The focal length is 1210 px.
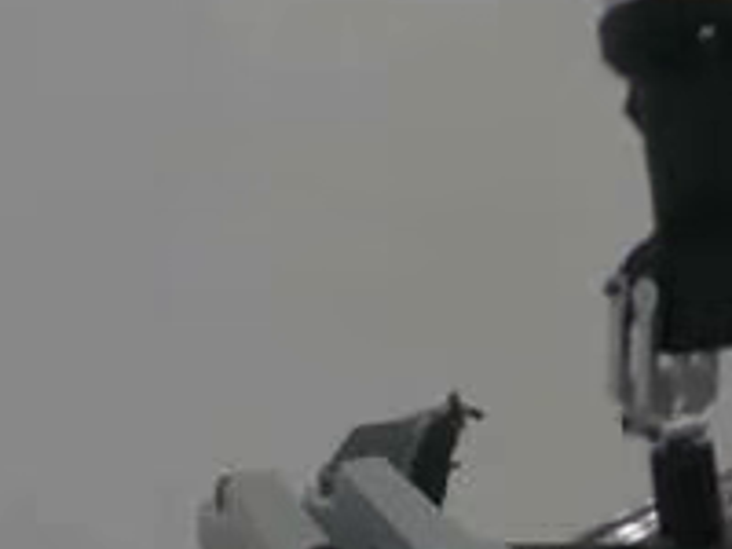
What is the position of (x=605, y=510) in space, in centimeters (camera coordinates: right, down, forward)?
(13.9, 13.6, 69.7)

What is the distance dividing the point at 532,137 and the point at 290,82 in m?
0.141

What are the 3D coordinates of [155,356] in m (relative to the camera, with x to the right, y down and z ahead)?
(-0.105, 0.042, 0.678)

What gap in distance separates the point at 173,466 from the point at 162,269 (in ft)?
0.339

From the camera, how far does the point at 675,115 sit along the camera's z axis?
0.375 m

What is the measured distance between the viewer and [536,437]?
0.695 metres

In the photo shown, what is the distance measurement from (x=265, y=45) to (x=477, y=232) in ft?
0.519

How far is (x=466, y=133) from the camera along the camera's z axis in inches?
27.61

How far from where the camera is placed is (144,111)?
2.244ft

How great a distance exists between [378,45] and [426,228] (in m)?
0.108

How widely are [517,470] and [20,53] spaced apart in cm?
35.1

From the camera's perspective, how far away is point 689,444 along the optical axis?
0.394m

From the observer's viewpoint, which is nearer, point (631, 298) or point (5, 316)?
point (631, 298)

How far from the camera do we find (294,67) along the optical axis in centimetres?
69.3

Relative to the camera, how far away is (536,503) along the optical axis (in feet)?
2.274

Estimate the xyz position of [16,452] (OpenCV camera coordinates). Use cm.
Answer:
(-17.0, 8.7, 67.0)

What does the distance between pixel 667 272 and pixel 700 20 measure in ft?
0.269

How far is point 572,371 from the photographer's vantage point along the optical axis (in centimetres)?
70.1

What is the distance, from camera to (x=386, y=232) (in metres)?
0.693
